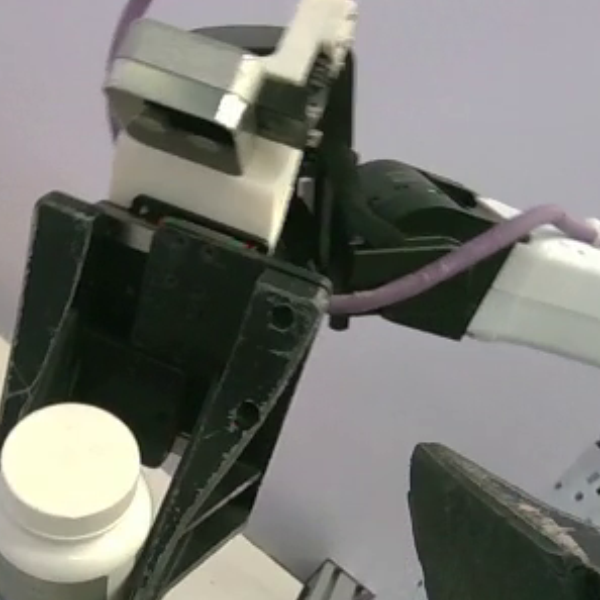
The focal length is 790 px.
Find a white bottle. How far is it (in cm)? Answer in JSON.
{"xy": [67, 504], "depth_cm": 20.9}
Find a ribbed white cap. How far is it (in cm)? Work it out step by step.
Pixel: (71, 461)
Opposite edges: (2, 448), (132, 492)
Size in the image = sqrt((132 - 2)^2 + (492 - 448)^2) = 137 px
Actual size ≈ 3.8 cm
Depth = focal length * actual size / size in the image = 790 * 3.8 / 137 = 21.9 cm
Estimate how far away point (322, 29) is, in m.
0.22
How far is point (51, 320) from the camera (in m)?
0.26
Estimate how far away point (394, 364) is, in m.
0.79
